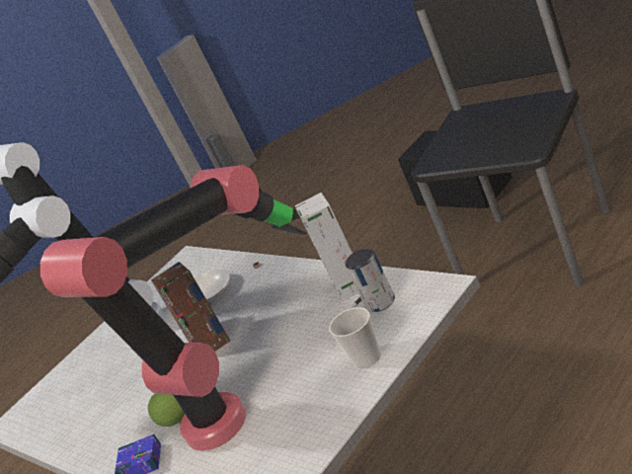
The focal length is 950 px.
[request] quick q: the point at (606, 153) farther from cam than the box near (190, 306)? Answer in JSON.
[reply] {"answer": true}
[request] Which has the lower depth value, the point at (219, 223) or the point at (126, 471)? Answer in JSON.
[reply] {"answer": "point at (126, 471)"}
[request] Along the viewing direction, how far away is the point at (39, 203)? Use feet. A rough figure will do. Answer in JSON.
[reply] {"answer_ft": 6}
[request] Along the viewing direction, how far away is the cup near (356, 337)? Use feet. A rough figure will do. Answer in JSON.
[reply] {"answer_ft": 6}
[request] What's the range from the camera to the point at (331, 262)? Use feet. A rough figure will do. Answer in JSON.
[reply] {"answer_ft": 7}
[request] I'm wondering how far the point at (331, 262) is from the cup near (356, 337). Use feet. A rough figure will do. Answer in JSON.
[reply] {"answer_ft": 1}
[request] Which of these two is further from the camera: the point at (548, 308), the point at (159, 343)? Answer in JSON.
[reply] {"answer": "point at (548, 308)"}
